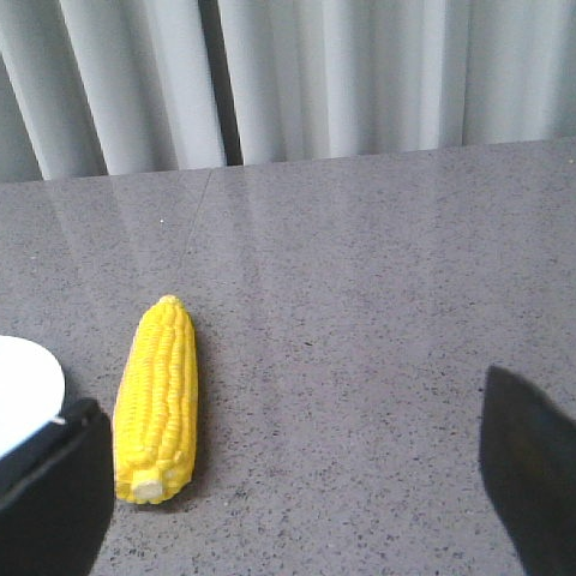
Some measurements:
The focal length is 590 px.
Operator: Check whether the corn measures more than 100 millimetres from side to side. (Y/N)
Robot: N.
